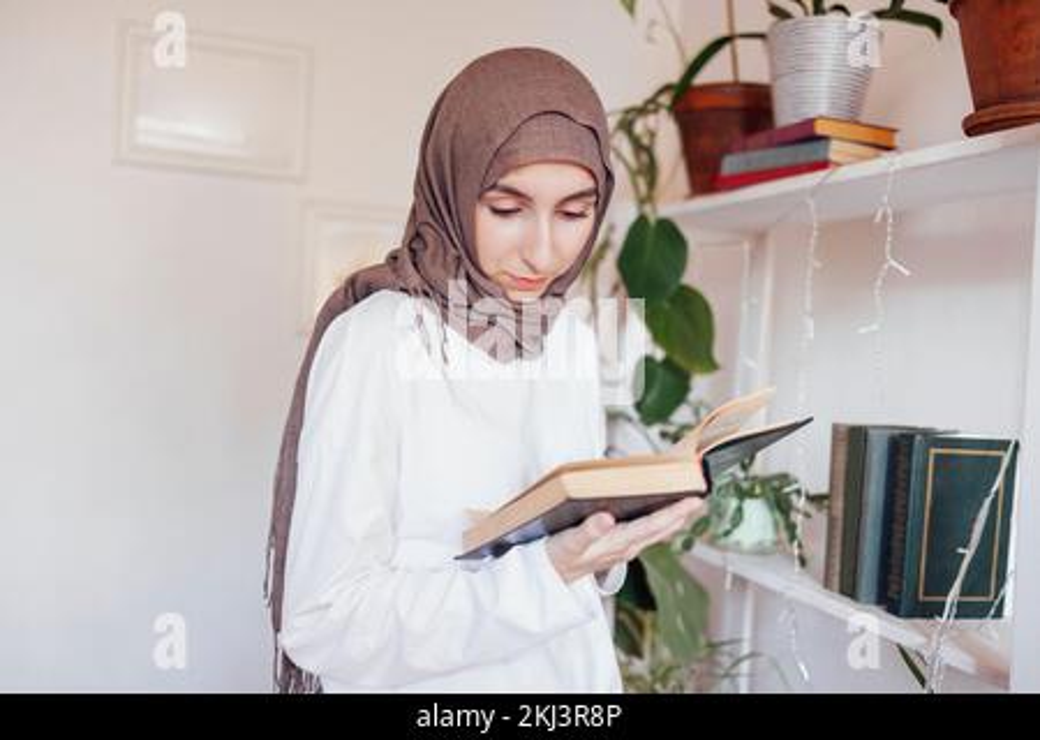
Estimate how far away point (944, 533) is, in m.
1.034
